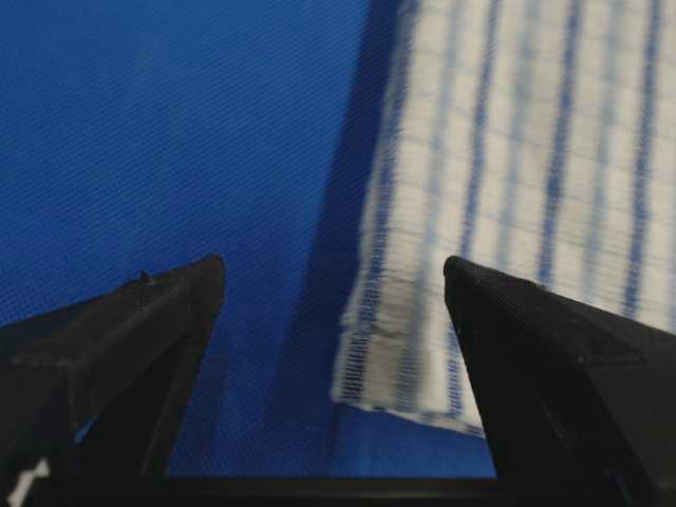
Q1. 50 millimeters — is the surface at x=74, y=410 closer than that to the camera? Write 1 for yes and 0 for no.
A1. 0

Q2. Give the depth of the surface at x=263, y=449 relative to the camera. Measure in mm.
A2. Approximately 175 millimeters

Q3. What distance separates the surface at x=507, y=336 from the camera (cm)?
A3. Approximately 12.0 centimeters

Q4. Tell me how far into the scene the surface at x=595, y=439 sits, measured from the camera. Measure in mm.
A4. Approximately 88 millimeters

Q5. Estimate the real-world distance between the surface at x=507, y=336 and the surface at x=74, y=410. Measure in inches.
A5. Approximately 2.9 inches

